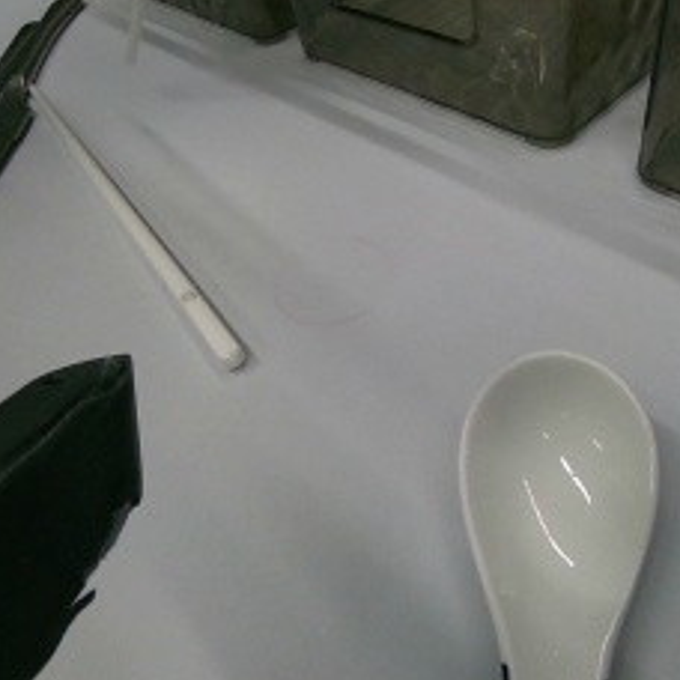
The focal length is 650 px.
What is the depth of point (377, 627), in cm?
14.1
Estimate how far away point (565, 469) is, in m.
0.151
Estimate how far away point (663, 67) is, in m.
0.185
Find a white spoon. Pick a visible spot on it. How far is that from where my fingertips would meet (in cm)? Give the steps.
Where the fingertips would meet: pixel (432, 365), depth ~ 11.2 cm
White spoon: pixel (559, 493), depth ~ 15.0 cm
Ahead = object depth - fingertip depth = 15.0 - 11.2 = 3.8 cm
Right of the fingertips ~ 3.2 cm
Down from the fingertips ~ 3.2 cm
Distance = sqrt(ahead**2 + right**2 + down**2) = sqrt(3.8**2 + 3.2**2 + 3.2**2) = 5.9 cm
